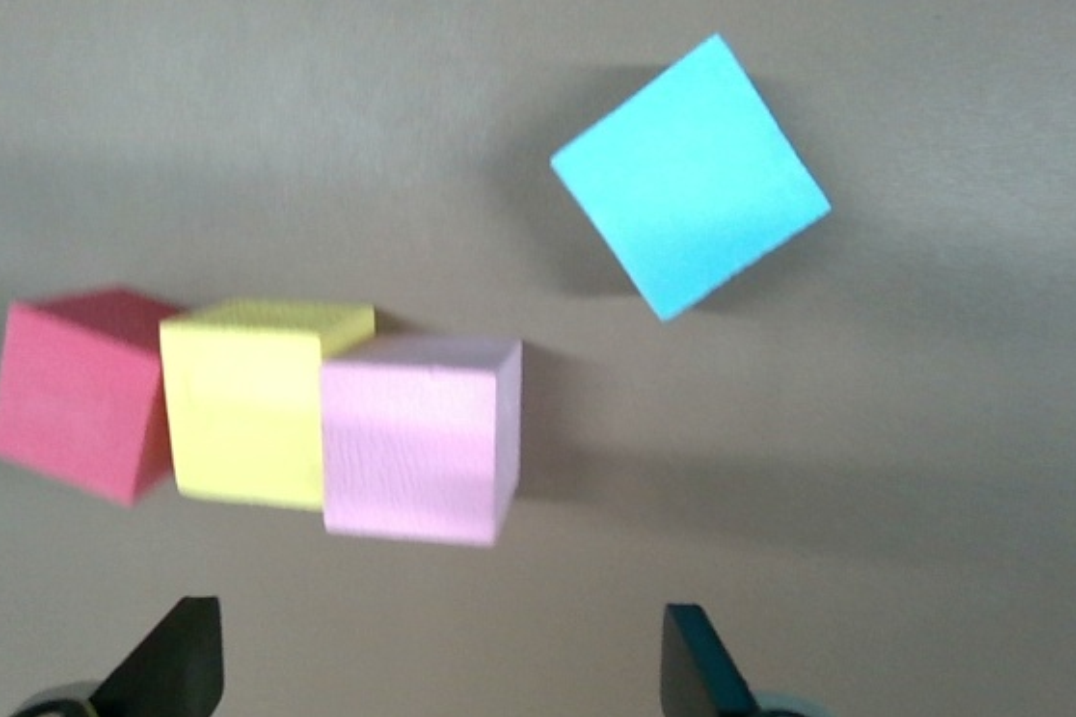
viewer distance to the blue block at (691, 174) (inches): 8.7
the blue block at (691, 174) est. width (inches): 2.3
